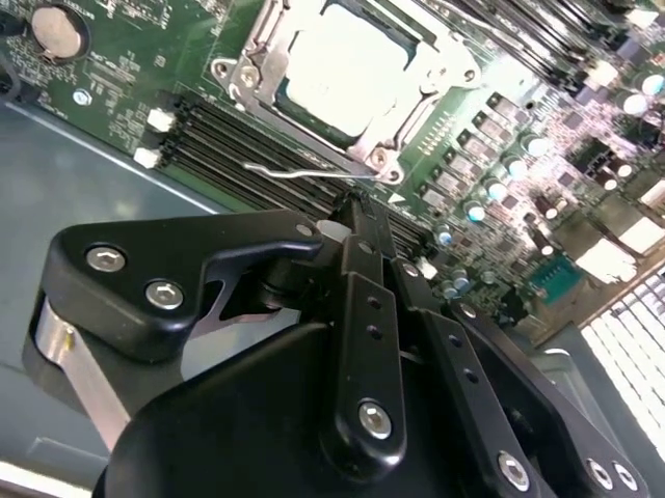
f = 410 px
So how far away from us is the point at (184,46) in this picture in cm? 18.0 centimeters
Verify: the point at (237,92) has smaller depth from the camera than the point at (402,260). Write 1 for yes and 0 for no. 0
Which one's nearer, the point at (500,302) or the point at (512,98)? the point at (512,98)
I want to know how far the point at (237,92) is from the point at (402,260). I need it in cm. 11.3 centimeters
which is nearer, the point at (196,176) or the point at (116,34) the point at (116,34)
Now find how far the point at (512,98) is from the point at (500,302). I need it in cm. 12.1 centimeters
